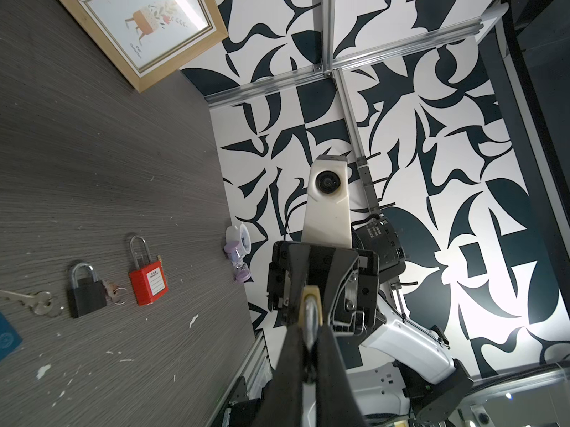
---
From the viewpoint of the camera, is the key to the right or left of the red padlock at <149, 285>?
left
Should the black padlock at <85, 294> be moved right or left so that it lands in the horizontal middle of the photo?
right
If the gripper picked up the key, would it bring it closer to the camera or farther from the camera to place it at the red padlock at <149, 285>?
farther
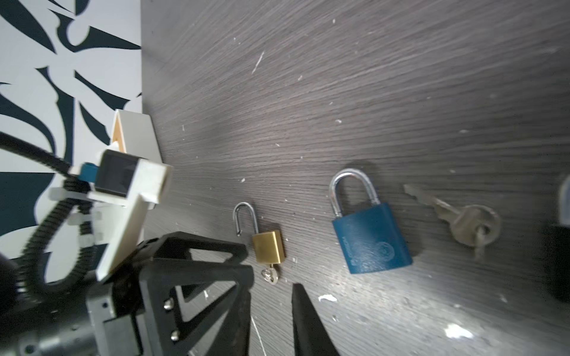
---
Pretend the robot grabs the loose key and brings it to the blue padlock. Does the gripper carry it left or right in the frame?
left
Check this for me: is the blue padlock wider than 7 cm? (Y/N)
N
